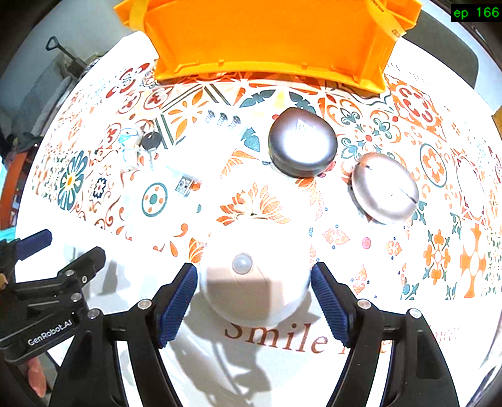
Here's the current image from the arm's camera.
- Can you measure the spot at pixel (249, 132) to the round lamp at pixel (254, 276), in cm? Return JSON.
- {"result_cm": 12.4}
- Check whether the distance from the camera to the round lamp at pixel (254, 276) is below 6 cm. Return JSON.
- {"result": false}
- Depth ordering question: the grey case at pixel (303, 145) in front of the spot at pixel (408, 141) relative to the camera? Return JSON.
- {"result": true}
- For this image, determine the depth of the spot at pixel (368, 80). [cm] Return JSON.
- {"result_cm": 14.9}
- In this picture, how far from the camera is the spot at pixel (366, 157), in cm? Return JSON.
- {"result_cm": 12.4}
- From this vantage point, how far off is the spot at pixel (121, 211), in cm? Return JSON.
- {"result_cm": 16.0}
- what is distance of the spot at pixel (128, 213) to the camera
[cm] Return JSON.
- {"result_cm": 15.9}
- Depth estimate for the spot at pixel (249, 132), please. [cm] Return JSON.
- {"result_cm": 16.3}
